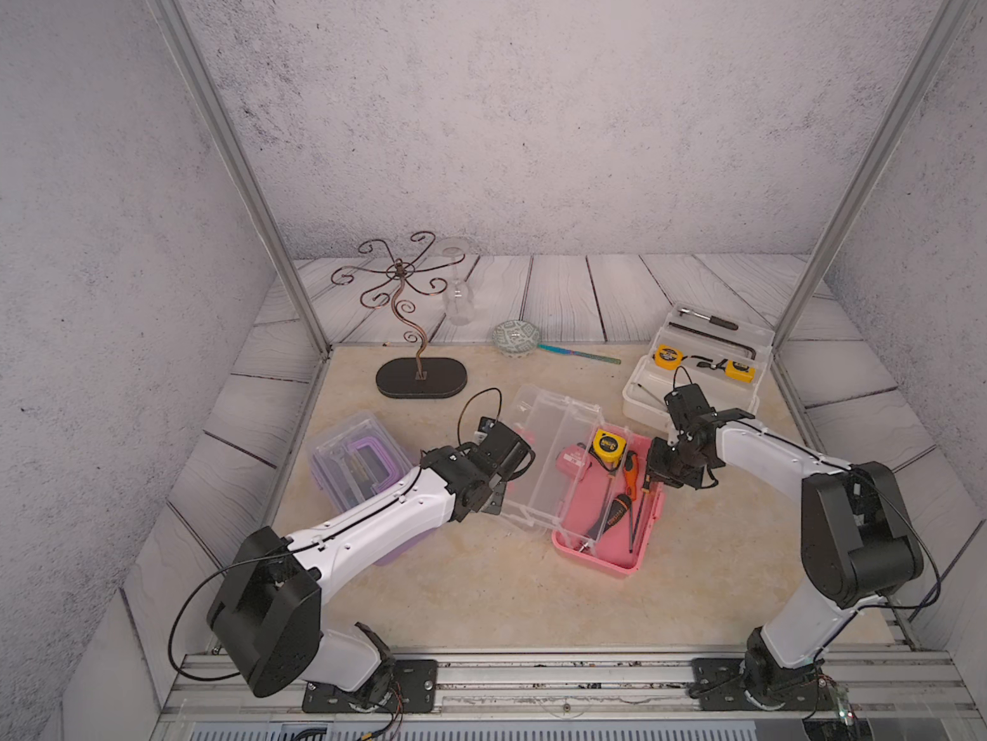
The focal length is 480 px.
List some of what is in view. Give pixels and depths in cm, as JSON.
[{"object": "yellow tape measure", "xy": [748, 376], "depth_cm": 103.9}, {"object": "yellow tape measure", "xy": [669, 358], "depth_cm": 107.9}, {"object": "clear glass bottle", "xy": [459, 301], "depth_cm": 107.0}, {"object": "aluminium base rail", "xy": [921, 694], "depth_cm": 73.4}, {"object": "long black hex key", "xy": [753, 351], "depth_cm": 106.2}, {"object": "brown metal jewelry stand", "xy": [421, 377], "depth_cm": 114.4}]
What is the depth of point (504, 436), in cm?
65.9
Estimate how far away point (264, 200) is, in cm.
96.0
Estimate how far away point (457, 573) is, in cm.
86.6
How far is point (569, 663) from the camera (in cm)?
77.8
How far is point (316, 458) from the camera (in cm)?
93.9
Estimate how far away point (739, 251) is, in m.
1.07
